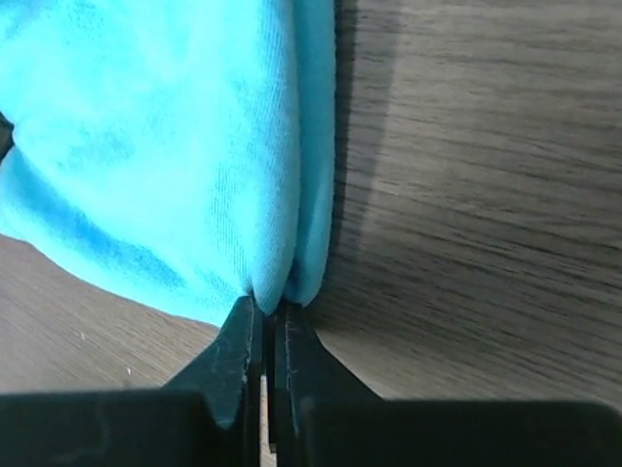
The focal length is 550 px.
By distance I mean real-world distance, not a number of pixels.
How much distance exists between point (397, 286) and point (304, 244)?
0.078 feet

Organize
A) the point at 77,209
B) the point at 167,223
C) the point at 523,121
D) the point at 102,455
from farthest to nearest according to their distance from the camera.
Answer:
1. the point at 77,209
2. the point at 167,223
3. the point at 523,121
4. the point at 102,455

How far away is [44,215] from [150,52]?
82 millimetres

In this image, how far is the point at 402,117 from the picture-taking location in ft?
0.369

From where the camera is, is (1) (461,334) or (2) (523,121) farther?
(1) (461,334)

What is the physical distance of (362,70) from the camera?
0.115 metres

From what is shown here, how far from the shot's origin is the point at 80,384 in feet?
0.881

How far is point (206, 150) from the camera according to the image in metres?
0.133

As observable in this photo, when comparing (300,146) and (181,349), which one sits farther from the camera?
(181,349)

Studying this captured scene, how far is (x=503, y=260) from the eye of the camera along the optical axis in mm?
109

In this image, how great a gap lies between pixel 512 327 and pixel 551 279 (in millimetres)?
14

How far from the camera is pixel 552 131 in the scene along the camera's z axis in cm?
9.6

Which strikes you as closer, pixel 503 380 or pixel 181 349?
pixel 503 380

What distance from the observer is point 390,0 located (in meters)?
0.106

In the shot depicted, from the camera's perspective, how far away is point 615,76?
8.8 cm

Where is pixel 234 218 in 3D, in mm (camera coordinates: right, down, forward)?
(-19, -4, 134)

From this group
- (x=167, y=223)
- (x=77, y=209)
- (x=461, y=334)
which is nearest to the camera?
(x=461, y=334)

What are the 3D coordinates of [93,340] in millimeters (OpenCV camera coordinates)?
(-98, 48, 241)

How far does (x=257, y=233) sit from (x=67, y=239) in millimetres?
88

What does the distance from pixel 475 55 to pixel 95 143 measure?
0.368 ft

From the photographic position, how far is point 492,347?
0.384ft

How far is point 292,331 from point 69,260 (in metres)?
0.106

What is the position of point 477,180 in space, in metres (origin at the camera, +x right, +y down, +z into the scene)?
(0.032, -0.010, 0.107)
